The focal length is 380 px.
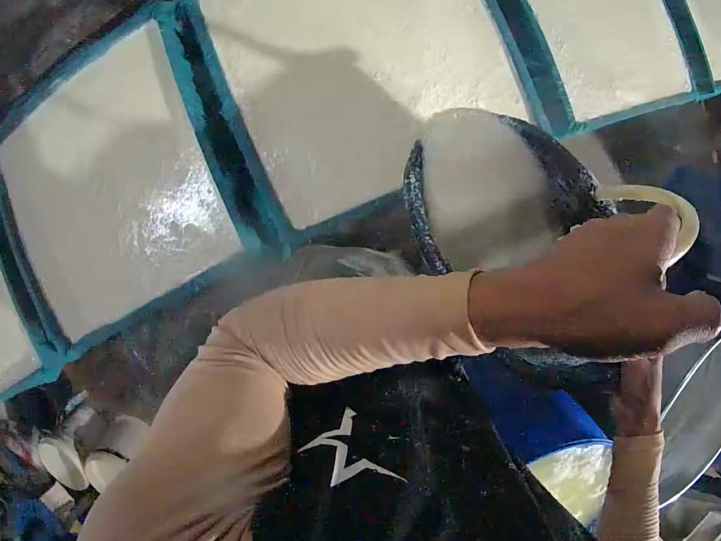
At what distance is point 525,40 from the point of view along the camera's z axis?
0.548 m

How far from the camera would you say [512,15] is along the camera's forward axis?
53.4cm

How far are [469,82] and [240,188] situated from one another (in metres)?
0.420

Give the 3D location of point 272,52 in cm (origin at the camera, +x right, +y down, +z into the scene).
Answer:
(-15.0, -34.9, 52.0)

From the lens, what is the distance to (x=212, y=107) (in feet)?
1.724

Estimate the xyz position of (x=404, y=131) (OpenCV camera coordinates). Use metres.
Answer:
(0.069, -0.226, 0.578)

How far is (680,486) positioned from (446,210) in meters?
2.054

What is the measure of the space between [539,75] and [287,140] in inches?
18.28

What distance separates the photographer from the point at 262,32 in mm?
507

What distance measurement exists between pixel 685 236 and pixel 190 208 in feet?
2.125

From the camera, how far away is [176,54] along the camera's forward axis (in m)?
0.496

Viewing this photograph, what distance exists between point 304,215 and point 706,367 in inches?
67.30

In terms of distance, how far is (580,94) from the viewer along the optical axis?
0.575 meters

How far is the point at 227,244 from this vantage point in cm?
59.7

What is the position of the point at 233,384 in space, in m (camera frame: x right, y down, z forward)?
(-0.080, 0.070, 0.217)

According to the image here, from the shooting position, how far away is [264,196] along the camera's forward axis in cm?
57.7

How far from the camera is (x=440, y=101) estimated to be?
570mm
